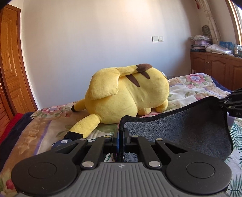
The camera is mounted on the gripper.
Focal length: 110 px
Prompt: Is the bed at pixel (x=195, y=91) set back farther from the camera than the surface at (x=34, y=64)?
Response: no

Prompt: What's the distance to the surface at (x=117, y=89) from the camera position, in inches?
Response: 16.4 in

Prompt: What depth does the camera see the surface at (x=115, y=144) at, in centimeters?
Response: 9.8 cm

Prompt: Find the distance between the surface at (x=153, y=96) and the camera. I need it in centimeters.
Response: 46.6 cm

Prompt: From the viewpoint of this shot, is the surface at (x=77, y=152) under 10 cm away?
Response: yes

